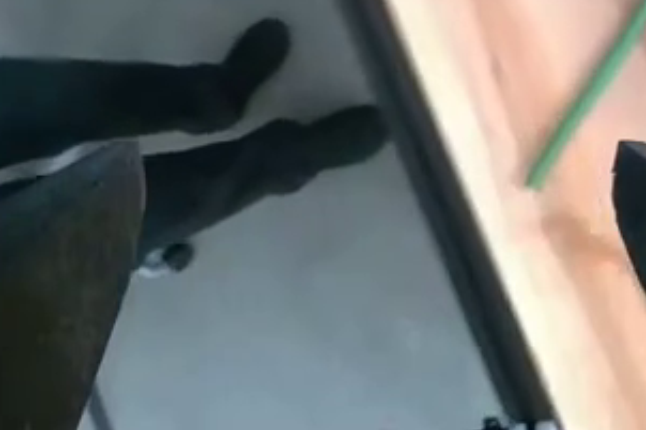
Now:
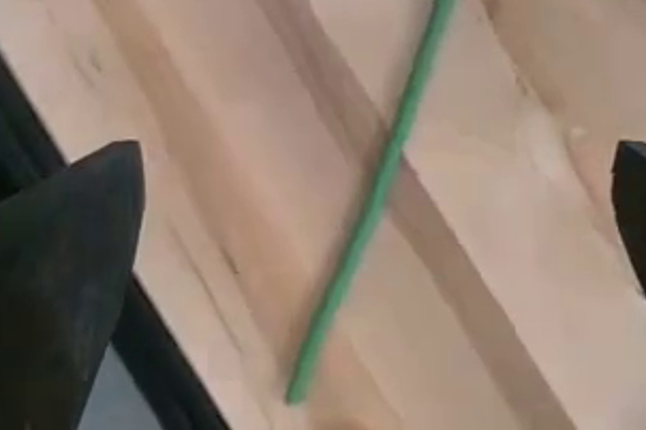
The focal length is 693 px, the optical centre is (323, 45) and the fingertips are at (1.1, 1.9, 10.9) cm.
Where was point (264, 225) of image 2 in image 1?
[530, 45]
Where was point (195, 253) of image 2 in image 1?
[469, 62]
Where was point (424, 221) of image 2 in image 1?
out of view
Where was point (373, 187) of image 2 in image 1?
[630, 23]
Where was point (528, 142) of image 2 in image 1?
out of view
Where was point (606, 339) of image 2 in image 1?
out of view
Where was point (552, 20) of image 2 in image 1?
out of view
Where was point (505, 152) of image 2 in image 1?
out of view
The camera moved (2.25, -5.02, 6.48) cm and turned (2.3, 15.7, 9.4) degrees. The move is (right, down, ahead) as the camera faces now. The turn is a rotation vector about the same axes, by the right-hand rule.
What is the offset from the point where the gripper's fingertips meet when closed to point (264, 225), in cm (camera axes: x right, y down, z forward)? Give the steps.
Match in image 1: (530, 45)
Lens distortion: small
Corrected for the turn = (530, 45) rotated by (-2.3, -15.7, -9.4) degrees = (335, 55)
Parallax in y = 55 − 225 = -170 px
Pixels from centre = 55 − 45 = 10 px
Depth = (focal length × move down − pixels from centre × move ahead) / parallax = (693 × (-5.02) − 10 × 6.48) / (-170) = (-3478.86 − 64.8) / (-170) = -3543.66 / (-170) = 20.8 cm
Right of the camera = (x − centre x) × depth / focal length = (264 − 323) × 20.8 / 693 = -1.8 cm
Down from the camera = (y − centre y) × depth / focal length = (225 − 45) × 20.8 / 693 = 5.4 cm
From the fingertips = (right, down, depth) − fingertips = (-1.8, 5.4, 20.8) − (1.1, 1.9, 10.9) = (-2.9, 3.5, 9.9) cm
Between the fingers? no
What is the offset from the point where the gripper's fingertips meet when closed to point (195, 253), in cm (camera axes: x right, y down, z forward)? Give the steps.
Match in image 1: (469, 62)
Lens distortion: small
Corrected for the turn = (469, 62) rotated by (-2.3, -15.7, -9.4) degrees = (281, 81)
Parallax in y = 81 − 253 = -172 px
Pixels from centre = 81 − 45 = 36 px
Depth = (focal length × move down − pixels from centre × move ahead) / parallax = (693 × (-5.02) − 36 × 6.48) / (-172) = (-3478.86 − 233.28) / (-172) = -3712.14 / (-172) = 21.6 cm
Right of the camera = (x − centre x) × depth / focal length = (195 − 323) × 21.6 / 693 = -4.0 cm
Down from the camera = (y − centre y) × depth / focal length = (253 − 45) × 21.6 / 693 = 6.5 cm
From the fingertips = (right, down, depth) − fingertips = (-4.0, 6.5, 21.6) − (1.1, 1.9, 10.9) = (-5.1, 4.6, 10.7) cm
Between the fingers? no
